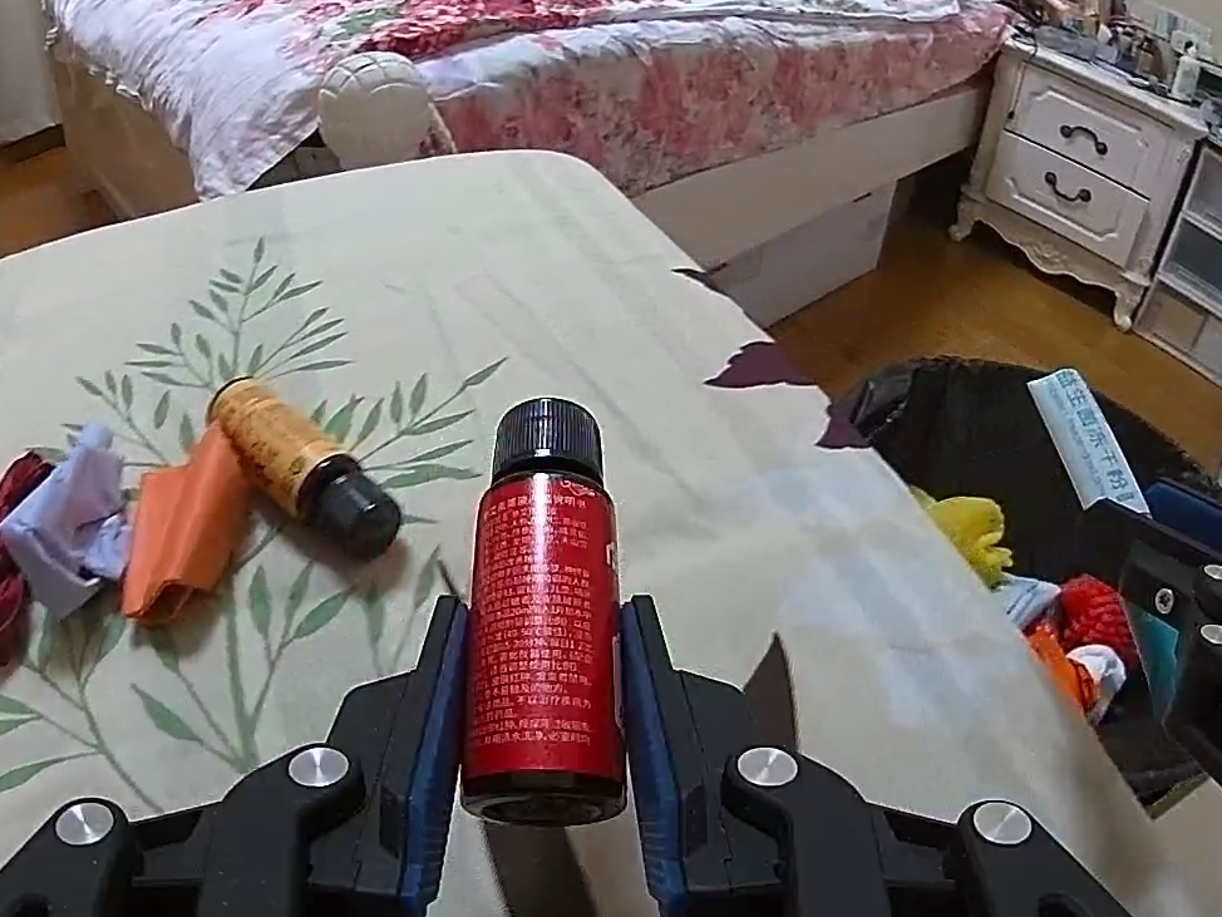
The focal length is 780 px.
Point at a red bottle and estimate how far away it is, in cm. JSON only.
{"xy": [541, 757], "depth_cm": 9.3}
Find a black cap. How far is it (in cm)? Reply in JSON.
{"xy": [547, 433], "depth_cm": 12.8}
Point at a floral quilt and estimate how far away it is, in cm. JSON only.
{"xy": [659, 48], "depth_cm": 78.1}
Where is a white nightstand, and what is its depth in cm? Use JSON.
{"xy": [1084, 162], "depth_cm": 138.7}
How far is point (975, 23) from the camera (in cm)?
131.6
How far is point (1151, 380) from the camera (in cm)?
134.8
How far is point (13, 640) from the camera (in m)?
0.172
